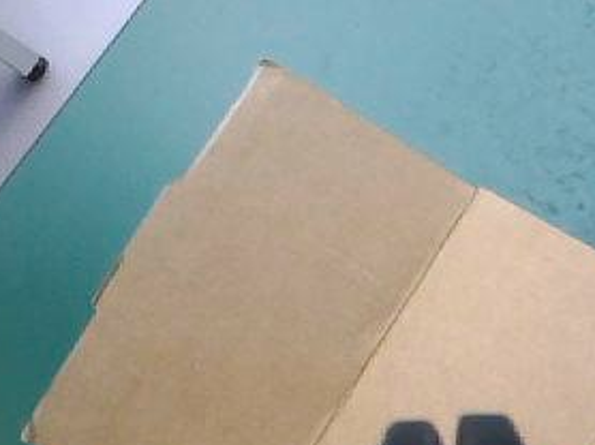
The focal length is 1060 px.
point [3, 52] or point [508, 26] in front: point [508, 26]
